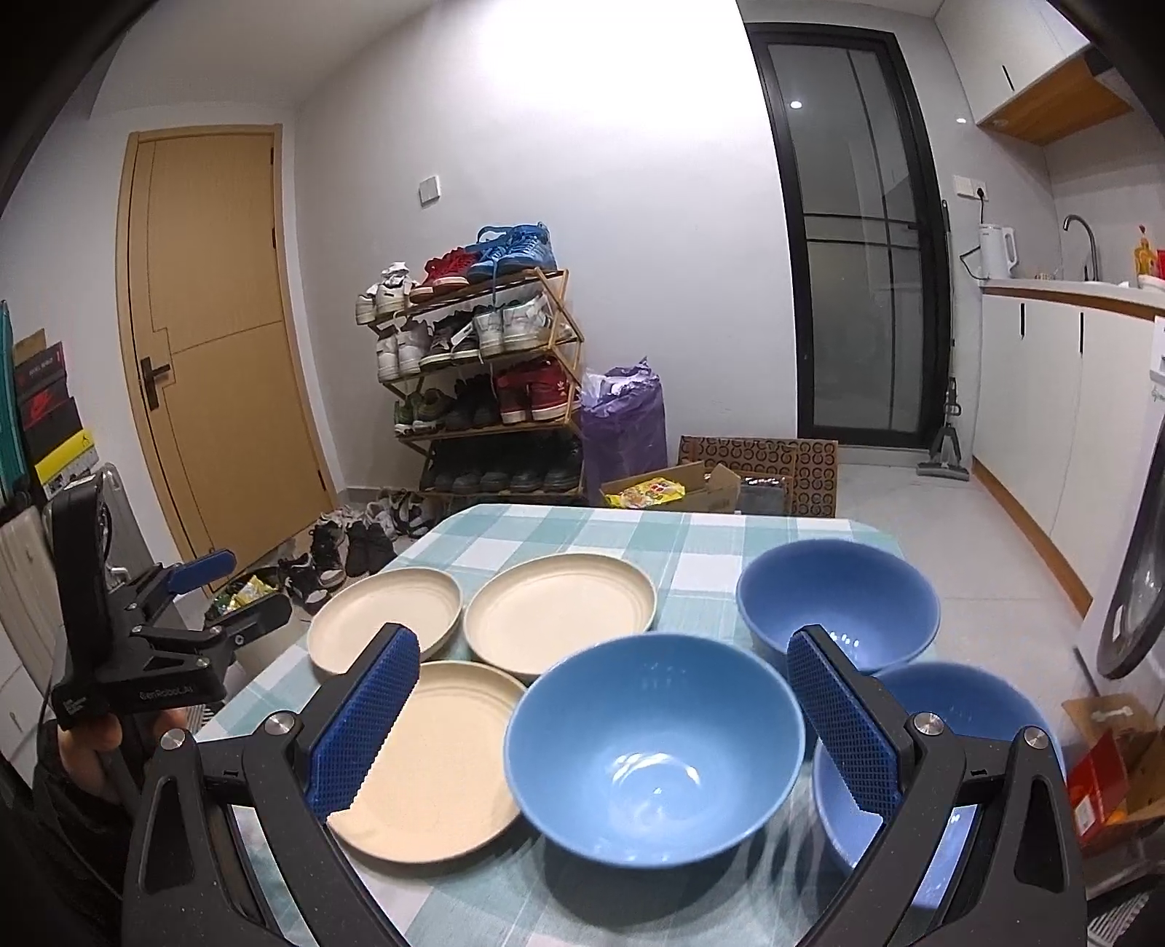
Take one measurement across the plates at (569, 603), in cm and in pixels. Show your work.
True size ≈ 19.9 cm
Endpoints: (469, 647), (642, 571)
Size in pixels = sqrt((642 - 469)^2 + (647 - 571)^2) = 189 px
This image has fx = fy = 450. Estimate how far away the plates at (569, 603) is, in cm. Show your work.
Distance from the camera = focal length * true size / size in pixels = 450 * 19.9 / 189 = 47.4 cm
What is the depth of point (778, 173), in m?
0.931
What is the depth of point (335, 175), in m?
1.340
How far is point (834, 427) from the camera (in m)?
1.819
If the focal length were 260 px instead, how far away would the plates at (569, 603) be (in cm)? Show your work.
Distance from the camera = focal length * true size / size in pixels = 260 * 19.9 / 189 = 27.4 cm
